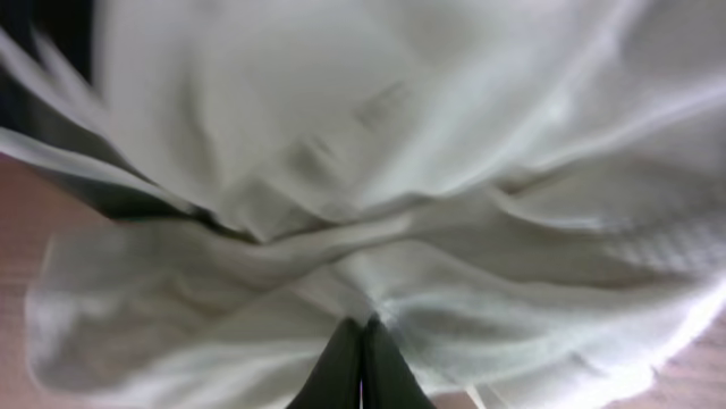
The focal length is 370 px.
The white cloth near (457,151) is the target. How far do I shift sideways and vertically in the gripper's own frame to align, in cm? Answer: 3.3 cm to the right; 3.5 cm up.
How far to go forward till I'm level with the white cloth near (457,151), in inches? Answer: Approx. 2.0 in.
